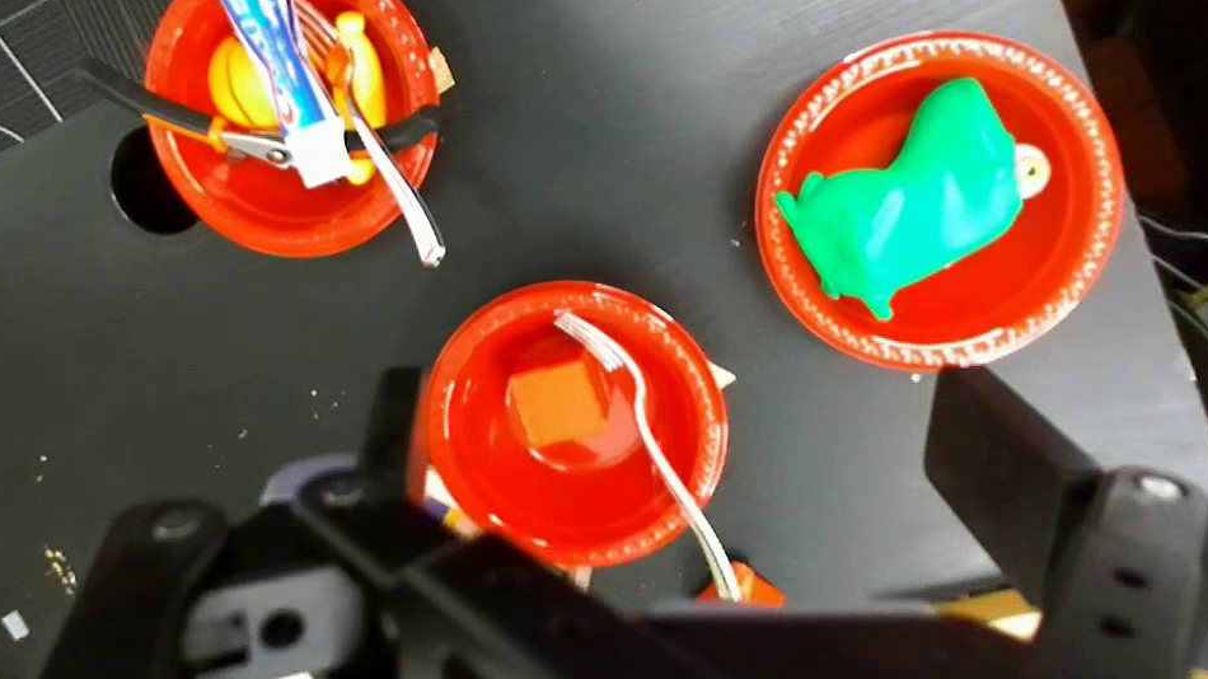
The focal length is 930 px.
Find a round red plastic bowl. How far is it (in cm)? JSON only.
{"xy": [1058, 240], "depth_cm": 50.2}
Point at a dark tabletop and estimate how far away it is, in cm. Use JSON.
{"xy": [594, 103], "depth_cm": 54.6}
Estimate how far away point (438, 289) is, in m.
0.589
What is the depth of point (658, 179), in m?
0.550
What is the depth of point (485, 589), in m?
0.090
